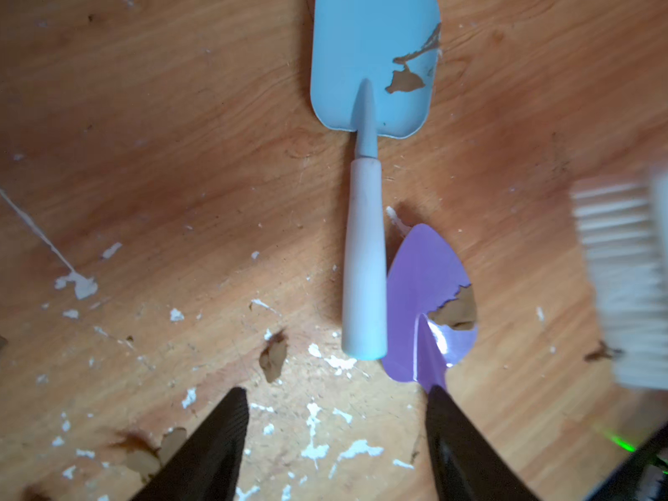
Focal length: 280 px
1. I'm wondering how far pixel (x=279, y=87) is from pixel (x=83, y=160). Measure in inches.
It's about 4.0 inches.
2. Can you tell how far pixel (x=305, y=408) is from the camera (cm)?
It's 17.7 centimeters away.
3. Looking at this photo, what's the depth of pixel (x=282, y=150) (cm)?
Maybe 15.4 centimeters.
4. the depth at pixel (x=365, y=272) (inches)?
About 5.9 inches.
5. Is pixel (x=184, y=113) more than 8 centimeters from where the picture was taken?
yep
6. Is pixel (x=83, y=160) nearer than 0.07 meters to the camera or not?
nope
